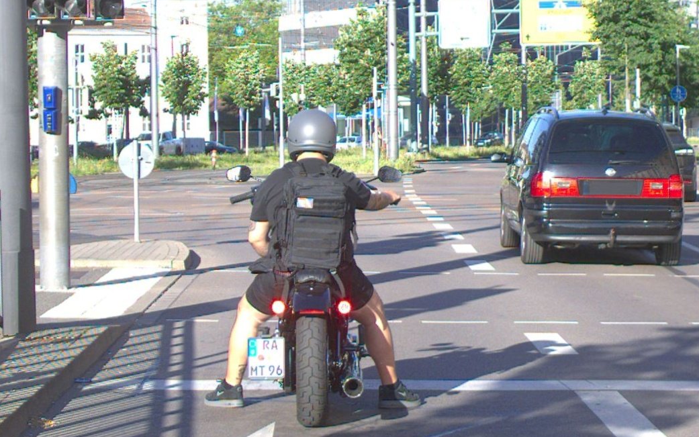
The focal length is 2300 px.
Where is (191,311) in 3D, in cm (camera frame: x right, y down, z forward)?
(-126, 73, 1845)

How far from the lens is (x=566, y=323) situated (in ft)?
57.7

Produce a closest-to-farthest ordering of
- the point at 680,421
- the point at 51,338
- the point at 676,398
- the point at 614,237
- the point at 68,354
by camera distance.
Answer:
the point at 680,421 → the point at 676,398 → the point at 68,354 → the point at 51,338 → the point at 614,237

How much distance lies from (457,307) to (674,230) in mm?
5970

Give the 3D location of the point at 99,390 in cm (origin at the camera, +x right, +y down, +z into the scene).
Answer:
(-141, 96, 1300)

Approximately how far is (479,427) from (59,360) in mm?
3032

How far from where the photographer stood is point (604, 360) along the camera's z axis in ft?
49.1

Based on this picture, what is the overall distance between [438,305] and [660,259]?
7.29 m

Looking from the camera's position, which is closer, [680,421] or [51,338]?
[680,421]

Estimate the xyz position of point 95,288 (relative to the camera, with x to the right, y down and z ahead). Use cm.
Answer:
(-226, 62, 2045)

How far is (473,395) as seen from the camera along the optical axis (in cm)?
1297

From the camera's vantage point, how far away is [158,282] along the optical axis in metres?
21.5

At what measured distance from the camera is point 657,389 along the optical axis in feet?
43.6

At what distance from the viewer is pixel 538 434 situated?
37.5ft

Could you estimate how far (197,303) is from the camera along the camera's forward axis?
1903 cm

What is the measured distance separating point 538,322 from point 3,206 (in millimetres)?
4991

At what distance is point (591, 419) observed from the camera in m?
12.0

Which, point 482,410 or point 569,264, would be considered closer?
point 482,410

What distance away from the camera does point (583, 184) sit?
24258 mm

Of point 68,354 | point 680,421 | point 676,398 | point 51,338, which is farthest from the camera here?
point 51,338

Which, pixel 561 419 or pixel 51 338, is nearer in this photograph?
pixel 561 419

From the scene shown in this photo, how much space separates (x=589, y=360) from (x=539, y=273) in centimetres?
836

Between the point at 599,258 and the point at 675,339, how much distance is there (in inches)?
369
